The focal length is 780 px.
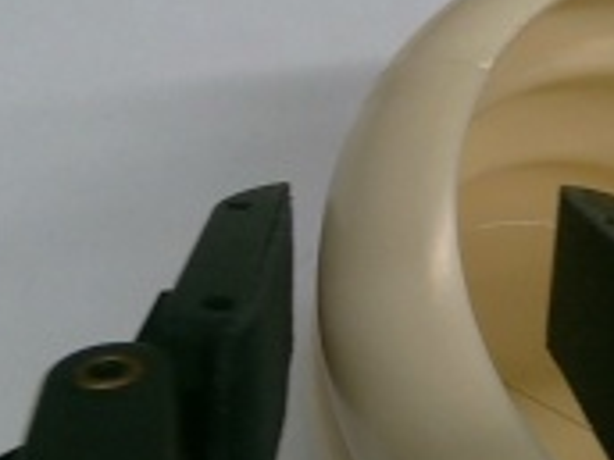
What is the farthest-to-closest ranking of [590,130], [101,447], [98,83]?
[98,83], [590,130], [101,447]

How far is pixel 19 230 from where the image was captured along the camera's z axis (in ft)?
0.609

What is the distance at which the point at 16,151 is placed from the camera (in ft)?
0.635

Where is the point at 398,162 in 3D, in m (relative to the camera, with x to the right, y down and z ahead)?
(0.009, -0.007, 0.078)

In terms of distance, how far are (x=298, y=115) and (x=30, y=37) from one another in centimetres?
7.2

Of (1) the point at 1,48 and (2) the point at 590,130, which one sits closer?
(2) the point at 590,130

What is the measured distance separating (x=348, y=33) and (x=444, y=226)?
0.145 metres

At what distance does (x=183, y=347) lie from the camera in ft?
0.248

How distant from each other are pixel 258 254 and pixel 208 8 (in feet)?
0.459

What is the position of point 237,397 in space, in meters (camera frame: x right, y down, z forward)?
(-0.007, 0.016, 0.076)

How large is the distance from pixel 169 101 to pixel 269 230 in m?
0.116

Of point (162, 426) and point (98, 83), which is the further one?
point (98, 83)

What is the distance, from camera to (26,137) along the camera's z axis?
19.5 centimetres

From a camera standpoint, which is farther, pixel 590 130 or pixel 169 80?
pixel 169 80

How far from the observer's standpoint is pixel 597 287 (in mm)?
91

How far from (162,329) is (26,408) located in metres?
0.107

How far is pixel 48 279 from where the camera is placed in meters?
0.181

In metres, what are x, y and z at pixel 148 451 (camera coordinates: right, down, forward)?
(-0.012, 0.017, 0.061)

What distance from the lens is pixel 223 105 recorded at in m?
0.200

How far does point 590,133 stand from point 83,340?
11.6 cm

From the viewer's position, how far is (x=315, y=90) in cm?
20.2

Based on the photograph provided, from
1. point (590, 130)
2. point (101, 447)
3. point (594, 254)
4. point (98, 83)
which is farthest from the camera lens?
point (98, 83)

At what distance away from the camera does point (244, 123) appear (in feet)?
0.651
